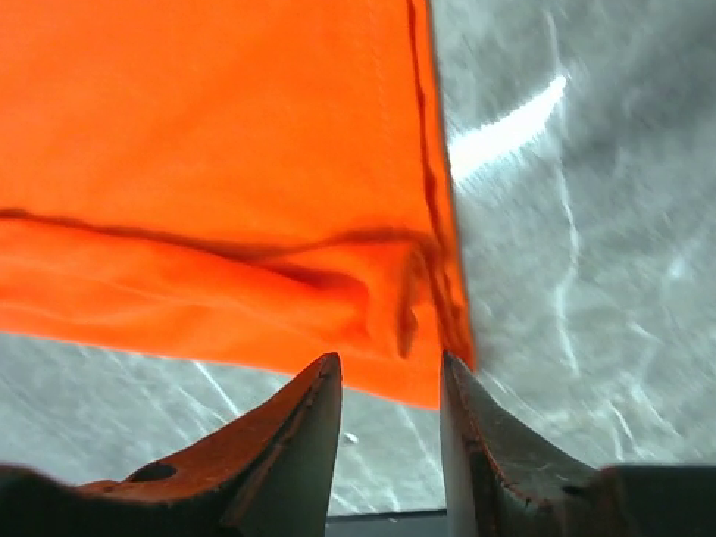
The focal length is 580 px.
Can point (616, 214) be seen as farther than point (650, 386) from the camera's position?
No

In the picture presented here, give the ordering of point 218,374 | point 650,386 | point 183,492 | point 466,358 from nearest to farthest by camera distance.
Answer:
1. point 183,492
2. point 650,386
3. point 466,358
4. point 218,374

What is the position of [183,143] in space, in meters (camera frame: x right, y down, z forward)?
(-0.063, -0.045, 0.219)

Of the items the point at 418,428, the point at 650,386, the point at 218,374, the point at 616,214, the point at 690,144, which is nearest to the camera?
the point at 690,144

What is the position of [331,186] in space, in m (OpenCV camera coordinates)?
(-0.009, -0.028, 0.200)

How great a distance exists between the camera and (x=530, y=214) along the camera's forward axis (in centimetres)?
17.6

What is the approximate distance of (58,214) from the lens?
0.941 ft

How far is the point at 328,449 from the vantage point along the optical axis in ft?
0.43

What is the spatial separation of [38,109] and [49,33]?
0.131 ft

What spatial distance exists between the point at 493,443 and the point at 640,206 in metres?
0.10

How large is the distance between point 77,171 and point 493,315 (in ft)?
0.61

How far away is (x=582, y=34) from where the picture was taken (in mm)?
136

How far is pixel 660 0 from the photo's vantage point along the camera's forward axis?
0.409ft

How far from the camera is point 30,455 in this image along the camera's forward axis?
2.191 ft

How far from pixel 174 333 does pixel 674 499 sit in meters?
0.29

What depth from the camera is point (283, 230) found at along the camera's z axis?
0.23 meters

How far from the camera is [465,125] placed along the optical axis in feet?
0.55

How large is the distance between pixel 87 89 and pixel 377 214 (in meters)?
0.12

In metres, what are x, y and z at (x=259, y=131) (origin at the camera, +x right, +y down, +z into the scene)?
(-0.032, -0.046, 0.199)

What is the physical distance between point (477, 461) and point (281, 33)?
5.38 inches

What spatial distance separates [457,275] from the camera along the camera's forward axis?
201 mm

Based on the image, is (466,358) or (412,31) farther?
(466,358)

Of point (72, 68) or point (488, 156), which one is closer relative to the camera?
point (488, 156)
